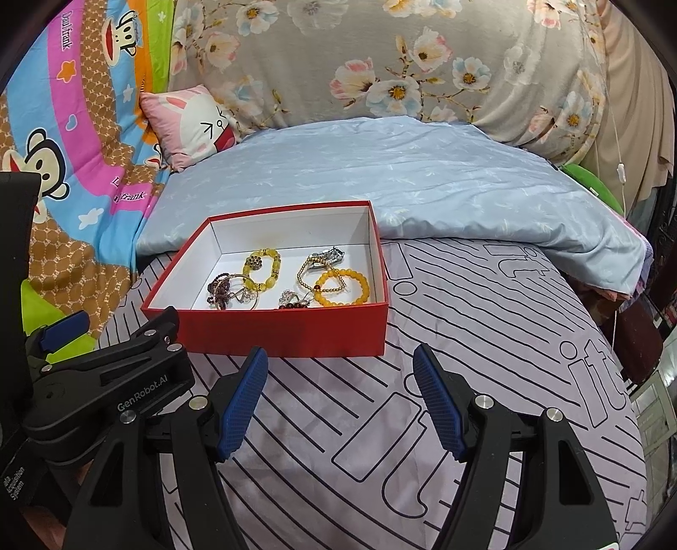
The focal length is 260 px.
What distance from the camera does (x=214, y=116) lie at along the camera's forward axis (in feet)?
2.517

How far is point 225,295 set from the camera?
0.287 m

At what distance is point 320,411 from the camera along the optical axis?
190mm

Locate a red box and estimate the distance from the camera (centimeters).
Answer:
(288,332), 20.4 centimeters

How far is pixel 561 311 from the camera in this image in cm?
23.4

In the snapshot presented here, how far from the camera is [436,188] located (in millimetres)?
417

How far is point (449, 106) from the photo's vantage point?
83.2 cm

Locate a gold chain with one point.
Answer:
(306, 271)

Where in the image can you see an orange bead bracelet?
(342,288)

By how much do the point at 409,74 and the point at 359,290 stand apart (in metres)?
0.972

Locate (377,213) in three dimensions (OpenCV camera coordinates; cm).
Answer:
(5.2, -9.8, 35.2)

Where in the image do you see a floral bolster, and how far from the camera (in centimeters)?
(381, 64), 72.4 centimeters

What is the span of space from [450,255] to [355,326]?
20.1 centimetres

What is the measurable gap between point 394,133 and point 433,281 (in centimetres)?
72.9

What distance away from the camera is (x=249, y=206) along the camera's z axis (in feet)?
1.340

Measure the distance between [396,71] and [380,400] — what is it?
42.55 inches

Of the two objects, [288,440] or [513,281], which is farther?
[513,281]

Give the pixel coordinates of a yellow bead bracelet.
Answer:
(262, 268)

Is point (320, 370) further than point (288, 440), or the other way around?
point (320, 370)

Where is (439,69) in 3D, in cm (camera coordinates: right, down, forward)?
(38.8, -83.7, 70.6)

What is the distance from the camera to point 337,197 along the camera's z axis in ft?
1.336
